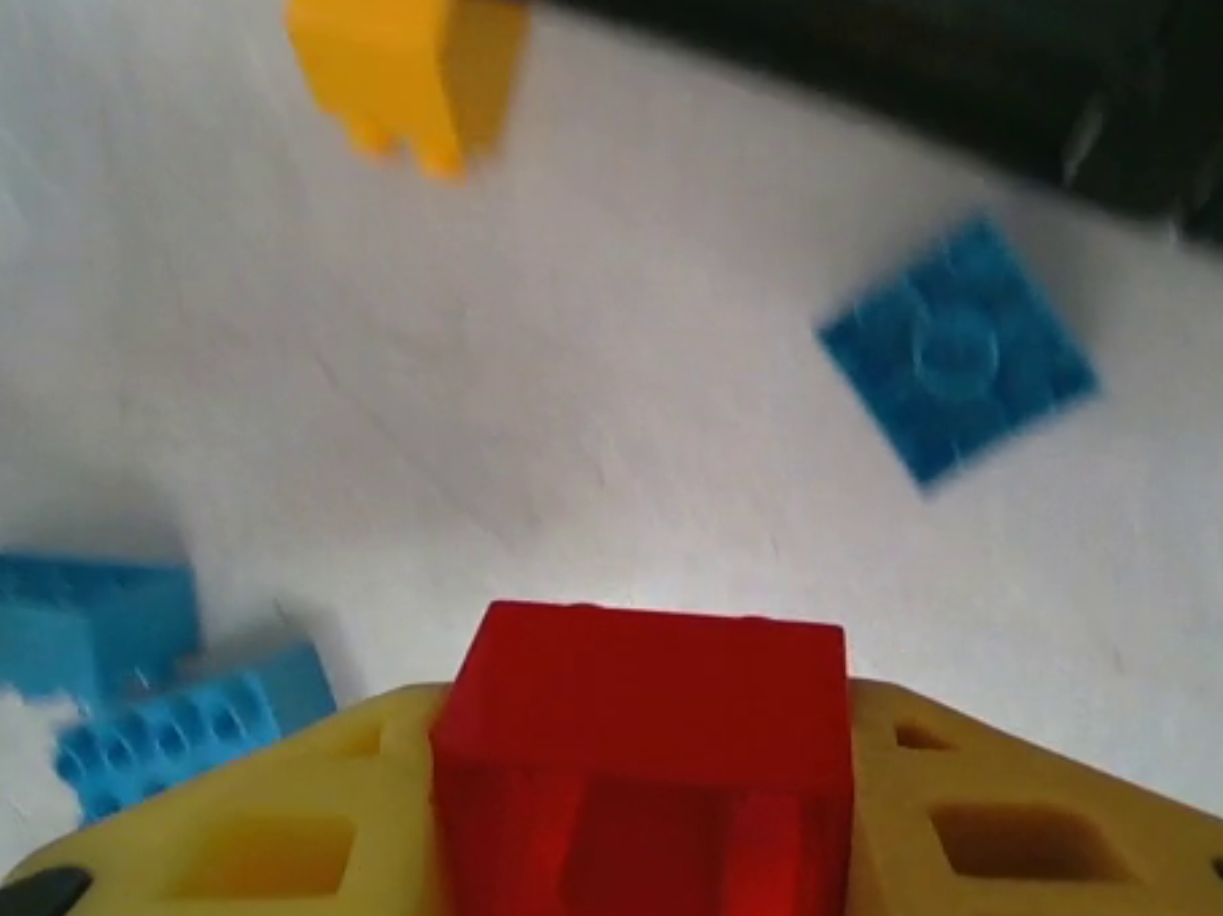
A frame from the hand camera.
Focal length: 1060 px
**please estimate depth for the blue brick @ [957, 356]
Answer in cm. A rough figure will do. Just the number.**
17

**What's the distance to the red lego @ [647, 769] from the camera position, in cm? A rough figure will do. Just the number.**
7

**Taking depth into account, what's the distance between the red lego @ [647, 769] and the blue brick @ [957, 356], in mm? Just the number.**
117

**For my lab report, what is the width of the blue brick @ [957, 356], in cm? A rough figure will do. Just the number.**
3

